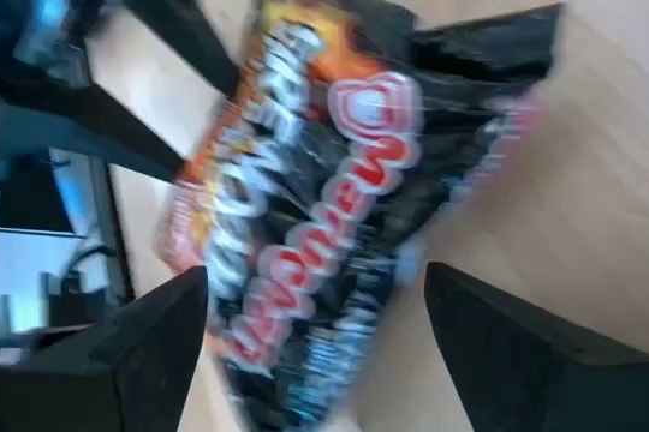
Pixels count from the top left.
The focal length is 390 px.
tool tip to the packet: 4.8 cm.
